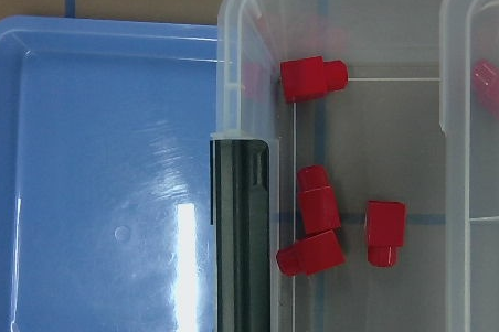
Does the width of the red block seen at (384, 215) exceed 7.5cm? Answer yes or no.
No.
Compared to the lid seen at (92, 281), does the red block seen at (384, 215) lie to the left or the right in this wrist-camera image?
right
Looking at the frame, which way is the red block seen at (384, 215) from the lid seen at (92, 281), up or down?
up
